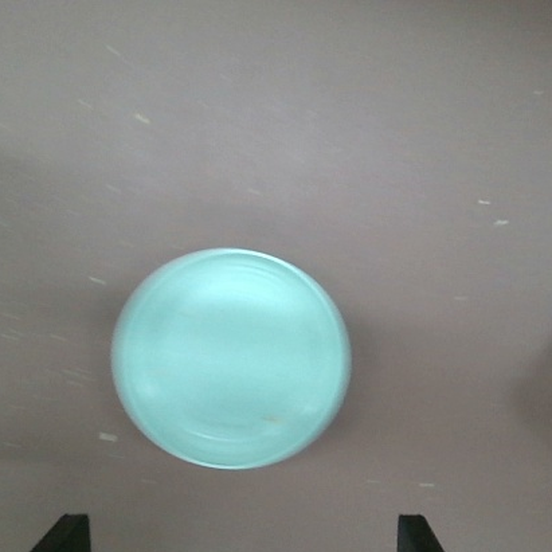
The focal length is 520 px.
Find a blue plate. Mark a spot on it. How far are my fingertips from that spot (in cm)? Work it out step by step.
Where the fingertips would meet: at (245, 524), depth ≈ 16.4 cm
Blue plate: at (234, 356), depth ≈ 47.3 cm
Ahead = object depth - fingertip depth = 47.3 - 16.4 = 30.9 cm
Right of the fingertips ≈ -3.0 cm
Down from the fingertips ≈ -3.7 cm
Distance = √(ahead² + right² + down²) = √(30.9² + (-3.0)² + (-3.7)²) = 31.3 cm
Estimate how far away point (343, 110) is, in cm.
43.9
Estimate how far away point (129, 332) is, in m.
0.450
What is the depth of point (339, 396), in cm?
48.4
